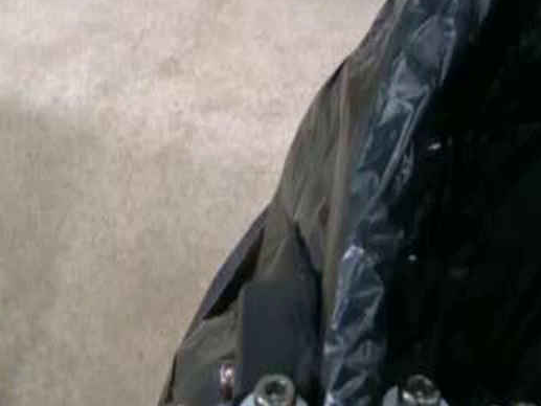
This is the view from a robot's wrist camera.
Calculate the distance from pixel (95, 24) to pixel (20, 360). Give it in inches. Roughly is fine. ~30 in.
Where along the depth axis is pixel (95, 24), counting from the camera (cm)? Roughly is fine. ~123 cm.
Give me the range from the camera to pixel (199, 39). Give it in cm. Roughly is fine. ~121 cm.
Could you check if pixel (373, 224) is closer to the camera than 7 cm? No.
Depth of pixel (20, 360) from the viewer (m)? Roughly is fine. ~0.63 m.
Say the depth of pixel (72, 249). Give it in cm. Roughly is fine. ~76 cm.
